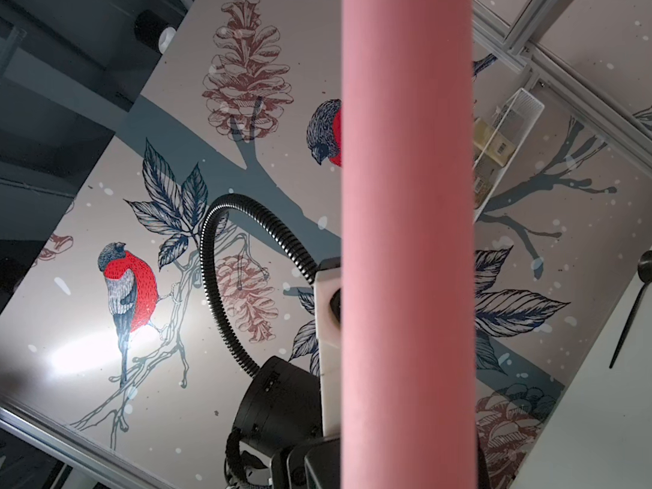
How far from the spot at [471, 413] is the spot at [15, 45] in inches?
108.6
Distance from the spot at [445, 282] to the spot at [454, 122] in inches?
1.0
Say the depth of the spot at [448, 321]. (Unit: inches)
2.4
